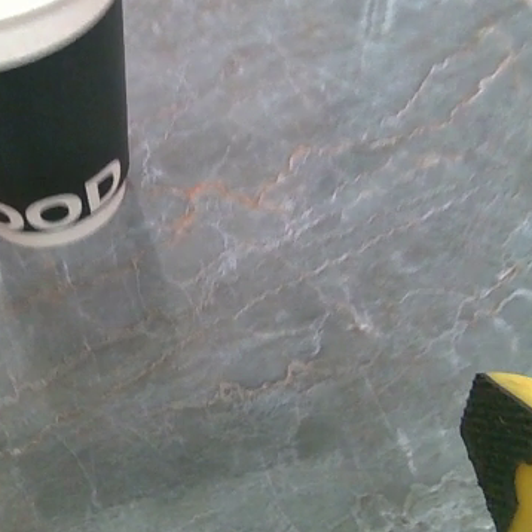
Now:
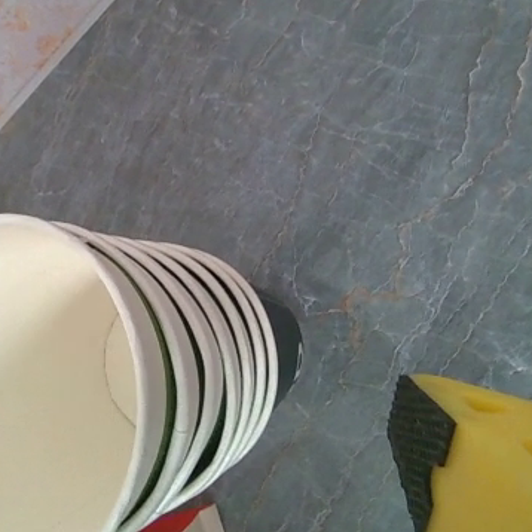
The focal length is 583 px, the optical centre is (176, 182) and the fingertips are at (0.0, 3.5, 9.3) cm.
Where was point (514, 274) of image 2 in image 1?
[402, 232]
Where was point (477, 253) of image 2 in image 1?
[369, 200]
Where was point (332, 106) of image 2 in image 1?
[285, 40]
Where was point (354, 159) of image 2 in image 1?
[282, 83]
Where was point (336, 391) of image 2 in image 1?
[122, 268]
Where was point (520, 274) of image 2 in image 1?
[409, 234]
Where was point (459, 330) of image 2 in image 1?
[310, 261]
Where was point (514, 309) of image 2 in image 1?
[386, 265]
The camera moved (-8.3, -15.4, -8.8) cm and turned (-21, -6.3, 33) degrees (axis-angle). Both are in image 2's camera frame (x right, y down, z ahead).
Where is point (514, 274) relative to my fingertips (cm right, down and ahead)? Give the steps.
In image 1: (402, 232)
Lens distortion: small
Without the rotation = (402, 232) rotated by (21, 6.3, -33) degrees = (422, -150)
Disparity in y = -150 - 274 = -424 px
Pixels from centre = -150 - 182 = -332 px
Depth = (focal length · move down - pixels from centre · move ahead) / disparity = (583 · (-15.4) - (-332) · (-8.8)) / (-424) = (-8978.2 - 2921.6) / (-424) = -11899.8 / (-424) = 28.1 cm
Right of the camera ≈ 16.5 cm
Down from the camera ≈ 4.5 cm
Offset = (right, down, depth) - fingertips = (16.5, 4.5, 28.1) - (0.0, 3.5, 9.3) = (16.5, 1.0, 18.8) cm
If I closed now, would that point be between the fingertips? no
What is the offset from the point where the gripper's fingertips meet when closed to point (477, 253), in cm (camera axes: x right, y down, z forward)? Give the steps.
In image 1: (369, 200)
Lens distortion: small
Without the rotation = (369, 200) rotated by (21, 6.3, -33) degrees = (372, -162)
Disparity in y = -162 - 253 = -415 px
Pixels from centre = -162 - 182 = -344 px
Depth = (focal length · move down - pixels from centre · move ahead) / disparity = (583 · (-15.4) - (-344) · (-8.8)) / (-415) = (-8978.2 - 3027.2) / (-415) = -12005.4 / (-415) = 28.9 cm
Right of the camera ≈ 15.1 cm
Down from the camera ≈ 3.6 cm
Offset = (right, down, depth) - fingertips = (15.1, 3.6, 28.9) - (0.0, 3.5, 9.3) = (15.1, 0.1, 19.6) cm
If I closed now, would that point be between the fingertips? no
